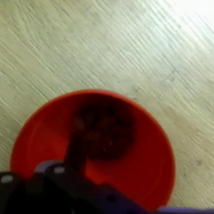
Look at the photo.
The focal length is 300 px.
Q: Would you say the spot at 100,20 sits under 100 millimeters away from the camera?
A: No
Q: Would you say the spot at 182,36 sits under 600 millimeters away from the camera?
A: Yes
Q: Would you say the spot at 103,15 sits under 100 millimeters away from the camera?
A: No
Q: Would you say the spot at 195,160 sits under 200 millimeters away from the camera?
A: No
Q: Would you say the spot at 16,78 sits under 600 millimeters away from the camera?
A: Yes
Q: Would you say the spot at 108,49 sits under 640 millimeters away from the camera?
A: Yes
